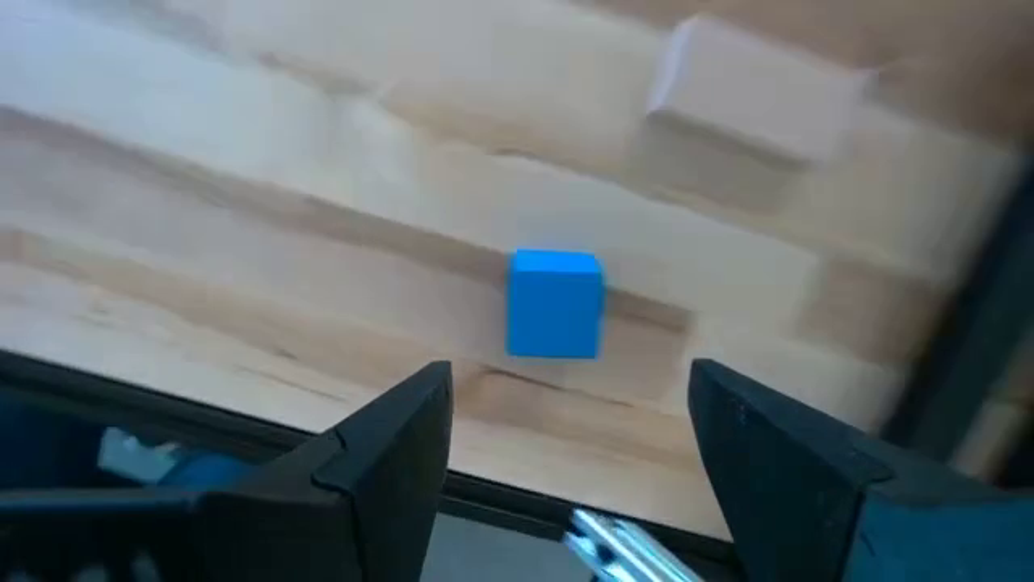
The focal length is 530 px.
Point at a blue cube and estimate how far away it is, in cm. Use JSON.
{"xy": [558, 303], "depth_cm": 17.2}
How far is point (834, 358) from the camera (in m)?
0.209
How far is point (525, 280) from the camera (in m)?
0.170
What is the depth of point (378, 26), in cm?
17.6
